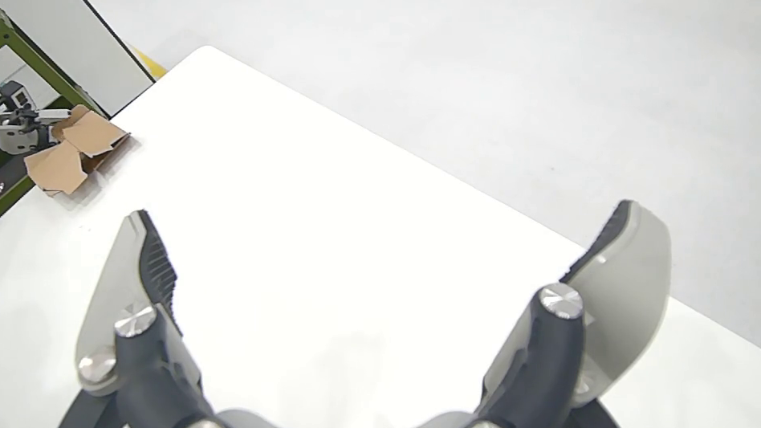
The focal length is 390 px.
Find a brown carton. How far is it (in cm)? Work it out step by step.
Pixel: (60, 168)
Endpoints: (37, 185), (103, 118)
Span in the image = sqrt((103 - 37)^2 + (185 - 118)^2) = 94 px
True span: about 14.1 cm
Distance = focal length * true span / span in the image = 390 * 14.1 / 94 = 58.5 cm
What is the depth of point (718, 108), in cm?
100.9
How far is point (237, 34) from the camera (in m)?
2.033
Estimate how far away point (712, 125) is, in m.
0.985
